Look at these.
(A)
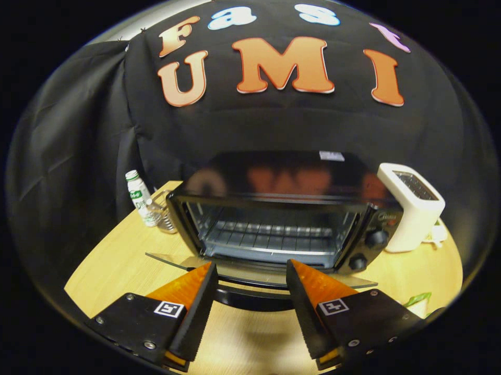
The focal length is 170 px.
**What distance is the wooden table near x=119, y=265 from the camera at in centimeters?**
29.1

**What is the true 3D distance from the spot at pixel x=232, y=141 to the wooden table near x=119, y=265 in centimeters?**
64.1

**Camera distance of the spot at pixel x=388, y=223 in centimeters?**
15.8

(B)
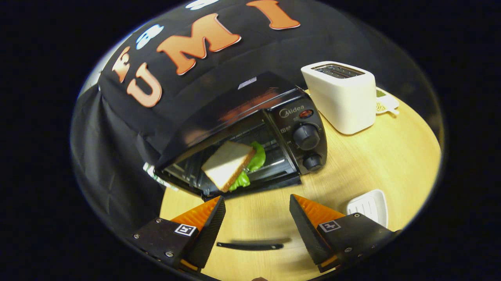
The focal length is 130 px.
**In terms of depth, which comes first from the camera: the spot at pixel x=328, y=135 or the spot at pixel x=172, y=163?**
spot at pixel x=172, y=163

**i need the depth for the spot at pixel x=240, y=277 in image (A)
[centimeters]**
26.5

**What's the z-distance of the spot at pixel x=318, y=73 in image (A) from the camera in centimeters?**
42.3

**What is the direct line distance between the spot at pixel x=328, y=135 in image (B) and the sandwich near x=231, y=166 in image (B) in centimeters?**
24.0

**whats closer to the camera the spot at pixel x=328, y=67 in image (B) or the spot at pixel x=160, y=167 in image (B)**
spot at pixel x=160, y=167 in image (B)

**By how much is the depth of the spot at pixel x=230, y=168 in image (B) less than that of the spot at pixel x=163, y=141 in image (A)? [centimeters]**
57.3

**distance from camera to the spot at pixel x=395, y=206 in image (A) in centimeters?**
14.7

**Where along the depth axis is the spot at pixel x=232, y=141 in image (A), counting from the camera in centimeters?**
68.1

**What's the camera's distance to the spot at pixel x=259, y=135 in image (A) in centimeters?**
63.2

